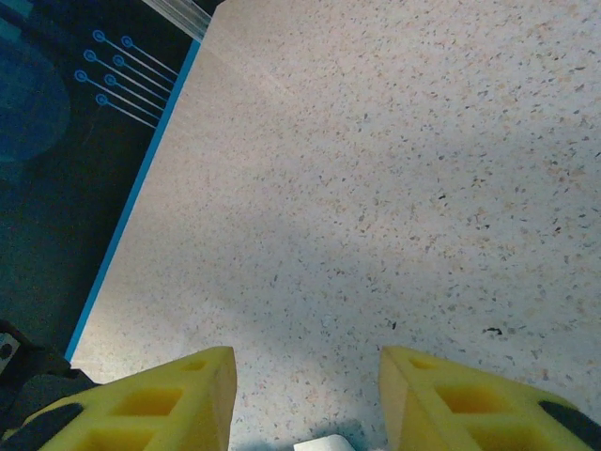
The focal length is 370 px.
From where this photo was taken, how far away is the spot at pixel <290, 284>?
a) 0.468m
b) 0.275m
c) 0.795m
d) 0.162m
b
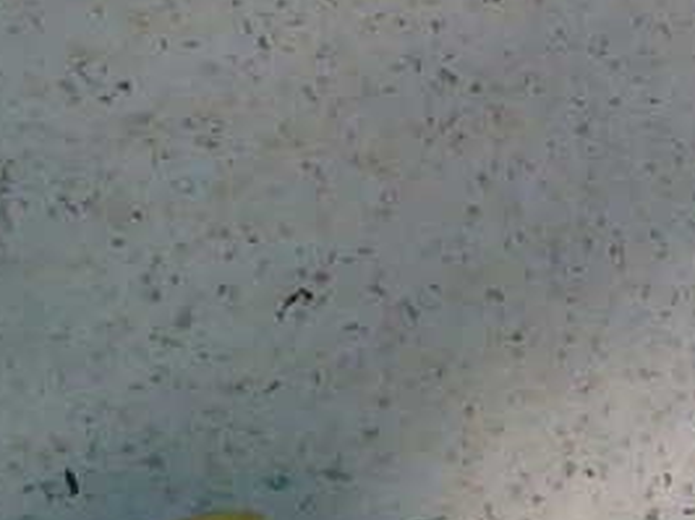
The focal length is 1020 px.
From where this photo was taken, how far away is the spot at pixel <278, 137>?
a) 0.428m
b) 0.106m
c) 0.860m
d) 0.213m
d
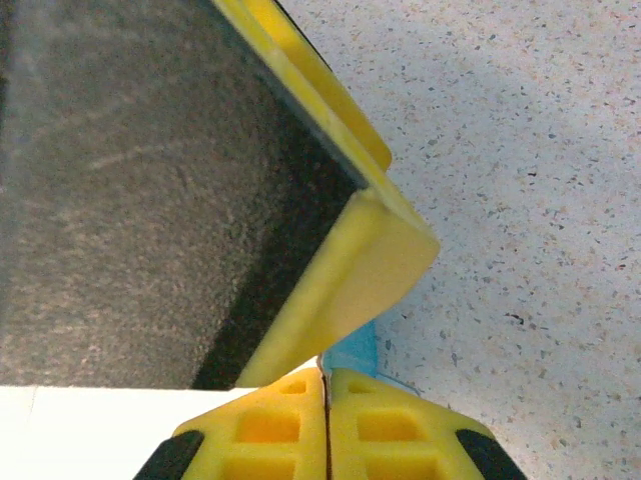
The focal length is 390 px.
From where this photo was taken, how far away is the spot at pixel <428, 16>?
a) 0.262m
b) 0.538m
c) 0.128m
a
